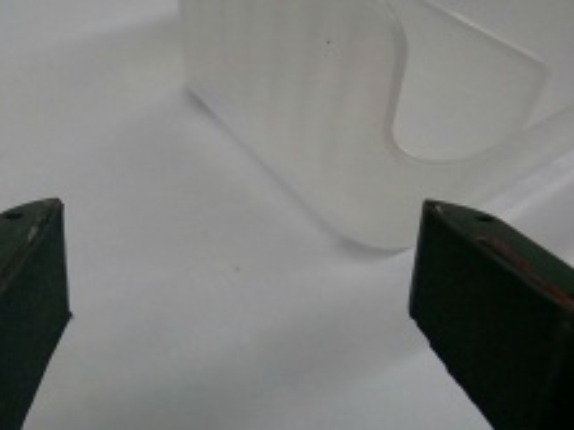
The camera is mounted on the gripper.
sensor-to-point column 186, row 91 distance	25.4 centimeters.
point column 91, row 377 depth value	15.9 centimeters.
depth order point column 240, row 413 vs point column 235, row 37 - farther	Point column 235, row 37.
point column 186, row 91–point column 235, row 37 distance	6.2 centimeters.
